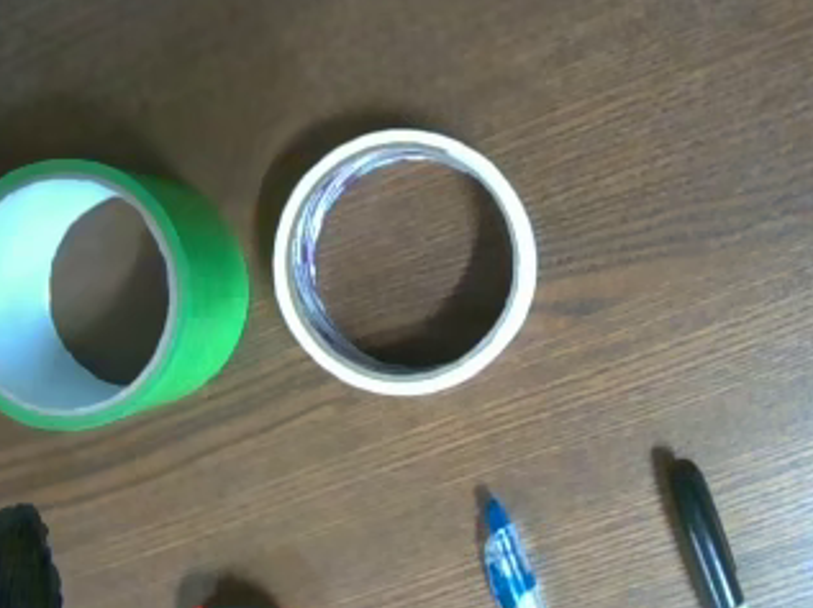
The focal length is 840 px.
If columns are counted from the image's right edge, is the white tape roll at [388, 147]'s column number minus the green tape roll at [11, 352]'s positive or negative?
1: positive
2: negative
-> 2
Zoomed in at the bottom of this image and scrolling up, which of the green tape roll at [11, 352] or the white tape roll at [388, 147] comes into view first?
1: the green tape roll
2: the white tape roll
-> 1
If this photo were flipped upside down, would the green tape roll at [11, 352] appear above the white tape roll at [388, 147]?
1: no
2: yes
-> 2
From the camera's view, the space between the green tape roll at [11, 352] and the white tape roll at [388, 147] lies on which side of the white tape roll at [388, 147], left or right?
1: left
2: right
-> 1
